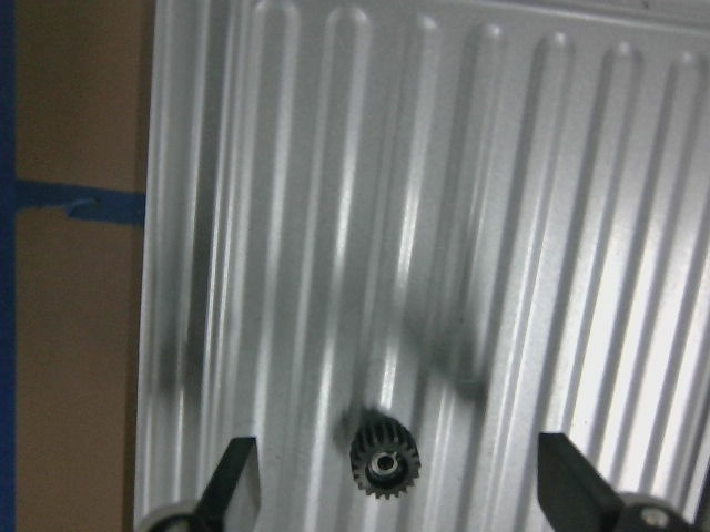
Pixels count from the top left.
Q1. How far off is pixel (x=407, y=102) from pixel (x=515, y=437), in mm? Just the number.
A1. 113

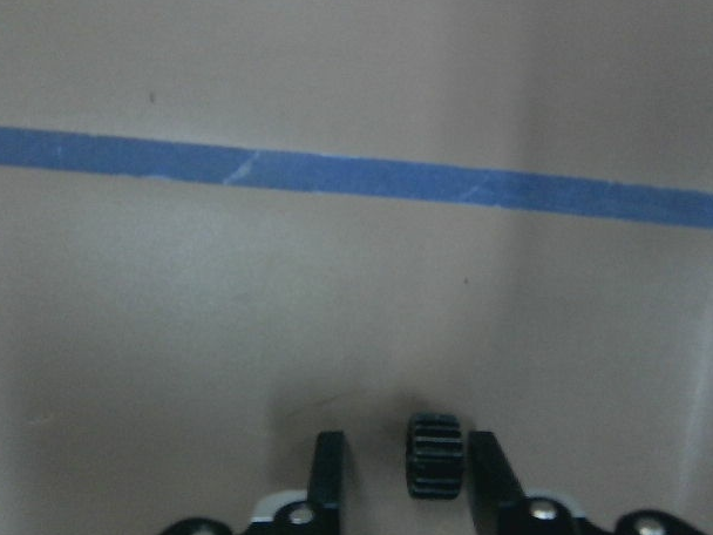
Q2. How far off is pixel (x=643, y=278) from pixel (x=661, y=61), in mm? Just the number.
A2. 58

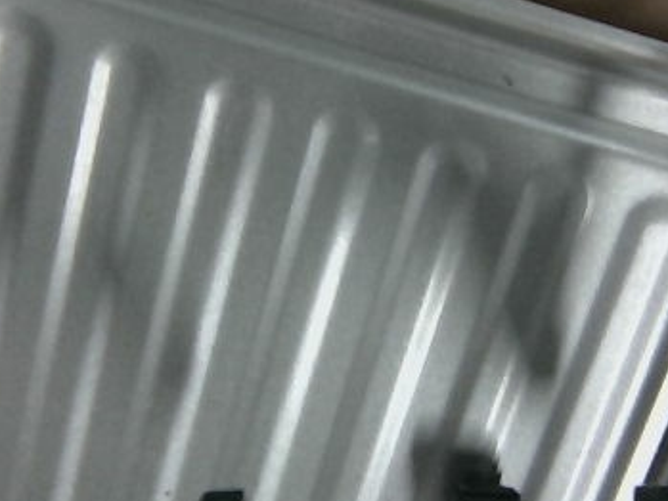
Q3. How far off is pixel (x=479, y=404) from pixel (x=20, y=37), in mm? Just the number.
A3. 111

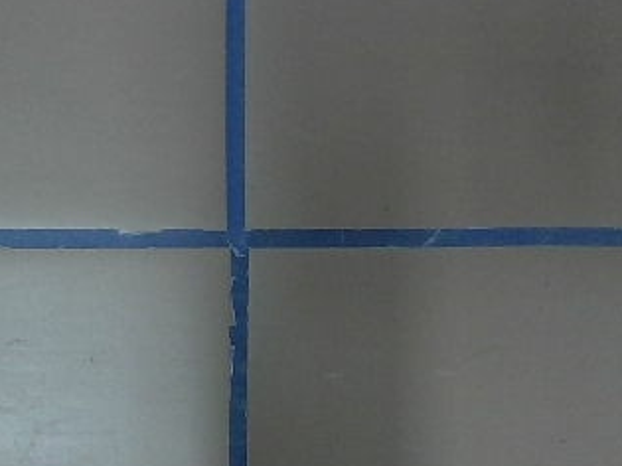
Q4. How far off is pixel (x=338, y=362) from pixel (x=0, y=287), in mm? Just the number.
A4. 185

